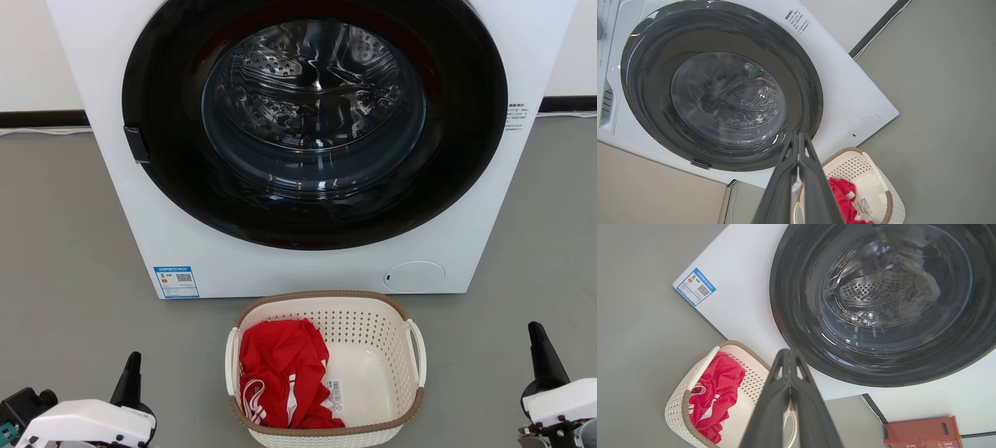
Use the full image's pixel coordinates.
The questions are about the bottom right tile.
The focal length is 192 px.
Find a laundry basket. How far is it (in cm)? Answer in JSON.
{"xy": [677, 411], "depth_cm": 35.7}
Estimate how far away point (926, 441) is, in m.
1.189
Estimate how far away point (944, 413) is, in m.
1.187
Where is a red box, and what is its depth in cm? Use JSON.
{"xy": [924, 439], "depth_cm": 120.6}
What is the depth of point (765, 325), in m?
0.532
